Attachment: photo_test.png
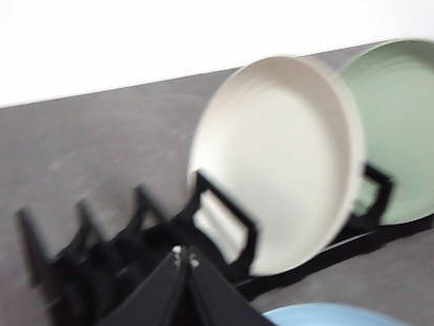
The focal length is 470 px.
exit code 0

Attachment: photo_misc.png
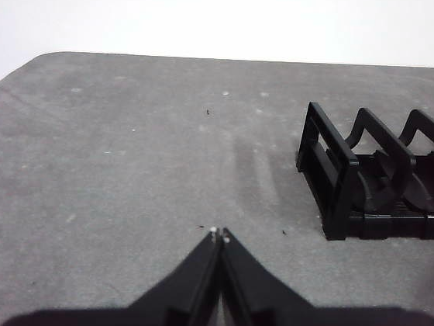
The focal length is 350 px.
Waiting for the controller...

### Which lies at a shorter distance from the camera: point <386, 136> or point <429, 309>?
Point <429, 309>

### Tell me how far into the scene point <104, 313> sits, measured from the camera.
5.6 cm

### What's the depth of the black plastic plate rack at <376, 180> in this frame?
34.9 cm

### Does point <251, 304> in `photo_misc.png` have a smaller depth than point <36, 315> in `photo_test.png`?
Yes

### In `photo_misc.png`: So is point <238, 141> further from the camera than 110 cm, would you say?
No

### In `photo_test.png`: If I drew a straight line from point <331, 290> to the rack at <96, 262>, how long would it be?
21.2 cm

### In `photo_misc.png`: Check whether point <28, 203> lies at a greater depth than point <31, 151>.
No

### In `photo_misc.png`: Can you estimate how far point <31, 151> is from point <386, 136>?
37.0 cm

